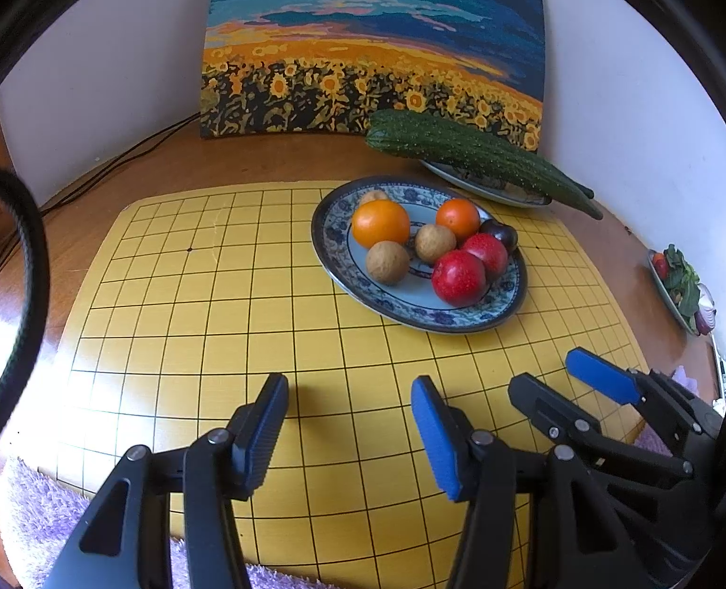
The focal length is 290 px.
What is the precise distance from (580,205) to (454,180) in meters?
0.162

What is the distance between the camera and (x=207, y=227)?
185 millimetres

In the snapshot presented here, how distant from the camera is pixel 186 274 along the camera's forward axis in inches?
6.18

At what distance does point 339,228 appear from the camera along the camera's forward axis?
7.46 inches

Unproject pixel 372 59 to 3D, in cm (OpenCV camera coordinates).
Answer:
(1.6, -29.7, 27.7)

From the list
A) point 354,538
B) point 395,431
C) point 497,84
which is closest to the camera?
point 354,538

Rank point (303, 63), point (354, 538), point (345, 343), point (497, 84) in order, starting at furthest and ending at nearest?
point (497, 84)
point (303, 63)
point (345, 343)
point (354, 538)

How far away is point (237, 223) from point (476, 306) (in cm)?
17.1

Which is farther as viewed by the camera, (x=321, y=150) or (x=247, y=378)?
(x=321, y=150)

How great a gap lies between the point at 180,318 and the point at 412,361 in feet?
0.420

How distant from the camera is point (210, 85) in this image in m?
0.257

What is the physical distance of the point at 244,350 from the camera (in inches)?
5.27

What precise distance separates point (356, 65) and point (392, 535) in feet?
1.417

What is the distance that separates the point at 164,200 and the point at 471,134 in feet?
0.981

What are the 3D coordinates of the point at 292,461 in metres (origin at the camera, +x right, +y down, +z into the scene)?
(-0.029, 0.070, 0.105)

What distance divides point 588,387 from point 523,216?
0.187 meters

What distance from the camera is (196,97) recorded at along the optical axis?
0.305m

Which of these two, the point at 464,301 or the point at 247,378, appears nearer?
the point at 247,378

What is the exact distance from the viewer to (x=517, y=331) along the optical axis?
0.167 meters

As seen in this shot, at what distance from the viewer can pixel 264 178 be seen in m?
0.242

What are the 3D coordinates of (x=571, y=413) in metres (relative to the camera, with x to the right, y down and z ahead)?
(0.090, 0.050, 0.093)

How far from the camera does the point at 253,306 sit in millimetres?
150

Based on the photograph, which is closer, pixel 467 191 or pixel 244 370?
pixel 244 370
